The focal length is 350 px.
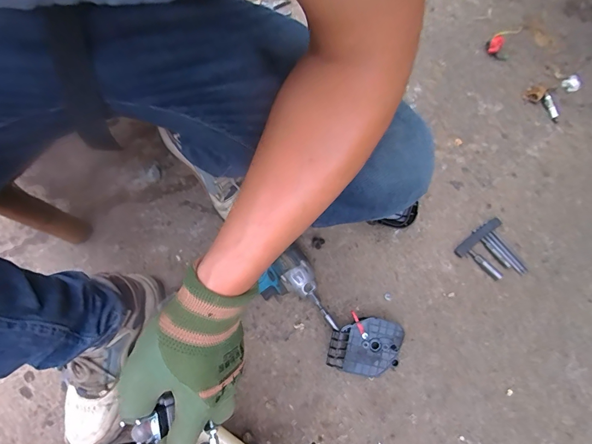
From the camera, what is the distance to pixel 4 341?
14.30 inches

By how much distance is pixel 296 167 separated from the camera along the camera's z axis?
25.0 centimetres

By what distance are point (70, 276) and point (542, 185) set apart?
2.442ft

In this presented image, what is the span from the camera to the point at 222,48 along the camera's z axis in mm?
347

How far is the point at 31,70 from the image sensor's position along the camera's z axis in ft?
1.049

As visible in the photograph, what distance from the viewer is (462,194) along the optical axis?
23.88 inches

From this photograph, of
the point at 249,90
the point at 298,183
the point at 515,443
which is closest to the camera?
the point at 298,183

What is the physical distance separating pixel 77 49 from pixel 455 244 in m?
0.569

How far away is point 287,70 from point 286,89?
3.20 inches

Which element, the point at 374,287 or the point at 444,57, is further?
the point at 444,57

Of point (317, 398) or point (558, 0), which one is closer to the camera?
point (317, 398)

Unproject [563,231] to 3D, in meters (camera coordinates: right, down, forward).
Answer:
(0.432, 0.015, 0.545)

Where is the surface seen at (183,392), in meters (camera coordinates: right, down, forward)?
(-0.083, 0.128, 0.258)

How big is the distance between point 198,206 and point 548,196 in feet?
2.069

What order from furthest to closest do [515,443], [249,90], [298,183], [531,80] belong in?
[531,80] → [515,443] → [249,90] → [298,183]

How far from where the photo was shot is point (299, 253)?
57.7 centimetres

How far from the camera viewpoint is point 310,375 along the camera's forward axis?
0.566 m

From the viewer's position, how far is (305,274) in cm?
56.2

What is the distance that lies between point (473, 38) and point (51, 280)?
0.821m

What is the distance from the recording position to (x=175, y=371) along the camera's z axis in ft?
0.832

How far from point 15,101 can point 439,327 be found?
1.960ft

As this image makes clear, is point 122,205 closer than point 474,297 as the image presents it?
No

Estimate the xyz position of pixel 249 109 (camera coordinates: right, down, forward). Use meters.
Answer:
(-0.044, -0.107, 0.337)
